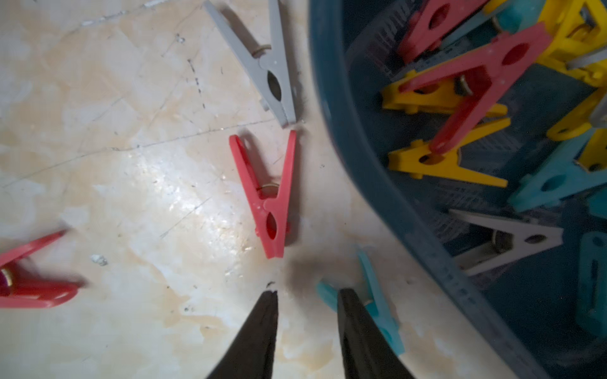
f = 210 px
Operator: Move the end effector until it points at the grey clothespin @ 266,66 — how far in each direction, sideways and vertical? Use meters. Reply in plain English.
Robot: The offset is 0.017 m to the left and 0.090 m up.
Operator: You're looking through the wrist camera. How would you move to aim straight at the teal clothespin @ 378,308? Use meters. Reply in plain English.
Robot: Correction is 0.038 m to the right and 0.017 m down.
Operator: Sideways and up-down adjustment to point the claw at the red clothespin @ 268,208? Use meters. Reply in plain English.
Robot: It needs 0.017 m to the left and 0.037 m up.
